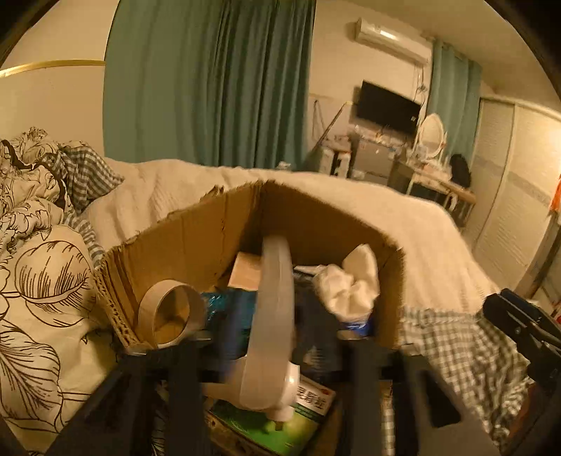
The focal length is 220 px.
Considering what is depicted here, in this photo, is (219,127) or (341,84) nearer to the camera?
(341,84)

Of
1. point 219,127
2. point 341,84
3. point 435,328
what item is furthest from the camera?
point 219,127

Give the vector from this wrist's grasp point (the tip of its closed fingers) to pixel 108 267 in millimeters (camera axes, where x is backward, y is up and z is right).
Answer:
(-5, 13, -131)

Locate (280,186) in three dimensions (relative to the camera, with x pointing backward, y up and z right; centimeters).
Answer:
(-30.5, 7.7, 1.2)

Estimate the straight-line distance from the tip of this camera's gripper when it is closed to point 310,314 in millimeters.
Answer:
41

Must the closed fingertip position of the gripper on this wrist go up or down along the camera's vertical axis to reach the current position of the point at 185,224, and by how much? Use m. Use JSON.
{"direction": "up", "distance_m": 0.051}

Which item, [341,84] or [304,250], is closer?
[304,250]

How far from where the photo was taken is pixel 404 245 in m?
0.417

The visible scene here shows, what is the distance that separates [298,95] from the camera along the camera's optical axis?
5.956 ft

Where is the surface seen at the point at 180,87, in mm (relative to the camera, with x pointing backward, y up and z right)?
(-1158, 1095, -656)

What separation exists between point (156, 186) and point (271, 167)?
1912 mm

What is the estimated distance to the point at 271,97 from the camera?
6.201 ft

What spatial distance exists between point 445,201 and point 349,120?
49.01 inches

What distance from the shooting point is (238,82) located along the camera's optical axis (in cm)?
181.8

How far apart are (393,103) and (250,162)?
1.744 m

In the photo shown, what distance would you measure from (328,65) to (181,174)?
207.3 centimetres

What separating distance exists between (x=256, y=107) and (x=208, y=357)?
93.62 inches

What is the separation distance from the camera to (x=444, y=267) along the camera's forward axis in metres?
0.404

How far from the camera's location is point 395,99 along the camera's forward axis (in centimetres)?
163.0

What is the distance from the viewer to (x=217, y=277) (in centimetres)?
31.9

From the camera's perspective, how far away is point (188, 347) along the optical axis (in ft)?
0.227

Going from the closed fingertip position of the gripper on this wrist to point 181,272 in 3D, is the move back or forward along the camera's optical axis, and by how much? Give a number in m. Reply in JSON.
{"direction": "forward", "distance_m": 0.103}

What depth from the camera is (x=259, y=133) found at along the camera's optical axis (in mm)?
2111

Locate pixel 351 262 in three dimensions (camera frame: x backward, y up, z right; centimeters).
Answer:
(-21.7, -2.4, 8.4)

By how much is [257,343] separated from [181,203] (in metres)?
0.434

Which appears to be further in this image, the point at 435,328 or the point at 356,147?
the point at 356,147

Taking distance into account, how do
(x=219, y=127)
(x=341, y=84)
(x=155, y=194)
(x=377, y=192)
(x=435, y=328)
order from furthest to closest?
(x=219, y=127), (x=341, y=84), (x=377, y=192), (x=155, y=194), (x=435, y=328)
